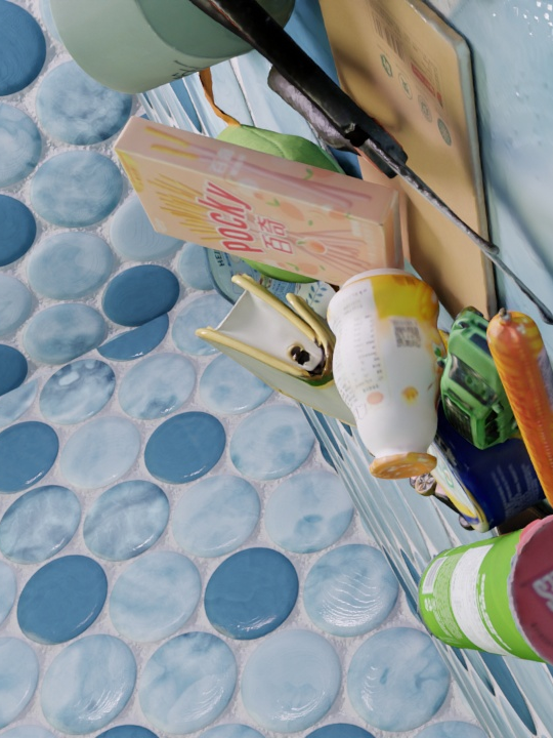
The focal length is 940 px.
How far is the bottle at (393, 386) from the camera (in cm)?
50.4
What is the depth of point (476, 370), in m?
0.445
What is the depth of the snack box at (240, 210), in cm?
52.9
